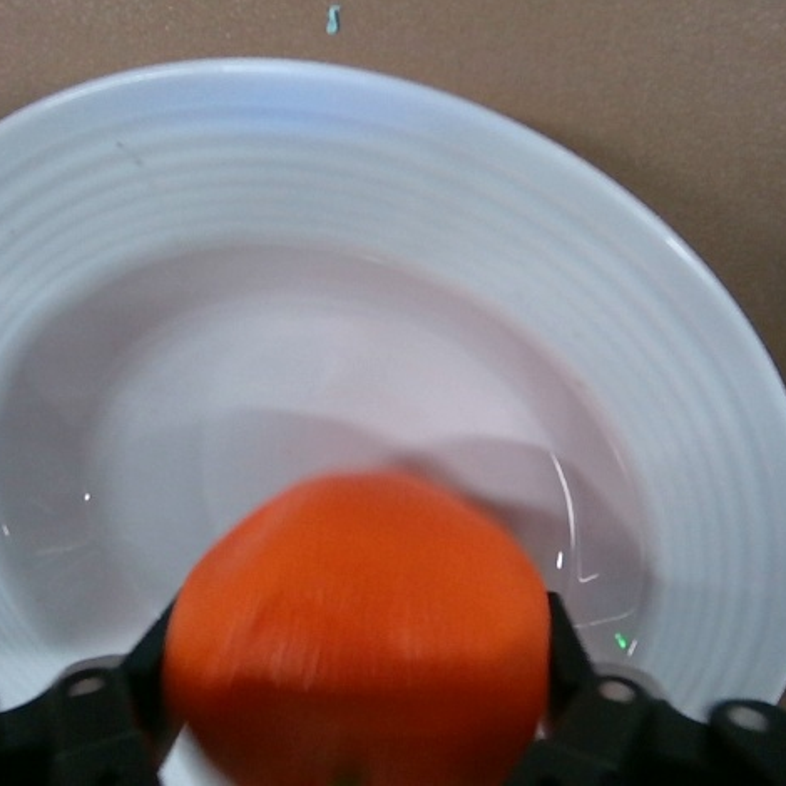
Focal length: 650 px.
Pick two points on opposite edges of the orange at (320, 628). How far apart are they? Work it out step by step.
Physical size ~ 7.0 cm
Opposite edges: (169, 628), (547, 628)
Size in the image = 547 - 169 = 378 px
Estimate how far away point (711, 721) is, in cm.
10.5
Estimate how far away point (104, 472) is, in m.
0.17
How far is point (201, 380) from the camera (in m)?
0.15
